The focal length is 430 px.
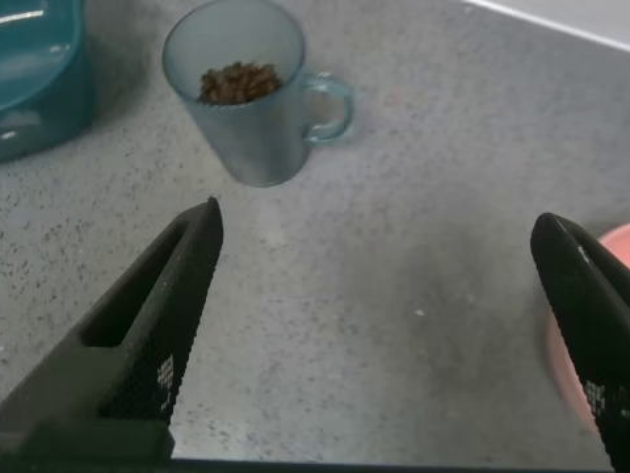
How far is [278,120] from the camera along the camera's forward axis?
267 mm

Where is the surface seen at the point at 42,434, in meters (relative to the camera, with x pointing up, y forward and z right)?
(-0.029, 0.063, -0.039)

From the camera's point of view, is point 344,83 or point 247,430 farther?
point 344,83

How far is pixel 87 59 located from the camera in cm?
32.6

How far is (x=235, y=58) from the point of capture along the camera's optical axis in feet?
0.987

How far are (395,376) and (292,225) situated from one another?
0.436 ft

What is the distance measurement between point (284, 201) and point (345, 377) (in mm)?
140

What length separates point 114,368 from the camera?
74mm

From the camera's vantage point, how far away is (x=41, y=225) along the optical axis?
1.111ft

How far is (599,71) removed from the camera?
0.370 meters

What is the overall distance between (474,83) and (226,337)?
297 mm

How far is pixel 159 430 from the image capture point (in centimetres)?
6.3

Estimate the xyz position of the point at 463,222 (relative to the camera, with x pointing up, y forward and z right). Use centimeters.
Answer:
(1.1, 32.2, 11.5)

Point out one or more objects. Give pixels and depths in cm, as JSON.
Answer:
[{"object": "beans", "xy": [236, 82], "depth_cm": 30.1}]

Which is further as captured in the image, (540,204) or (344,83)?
(344,83)

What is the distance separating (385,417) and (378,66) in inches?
11.49

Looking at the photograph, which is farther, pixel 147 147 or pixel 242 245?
pixel 147 147

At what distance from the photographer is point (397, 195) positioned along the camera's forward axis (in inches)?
13.13
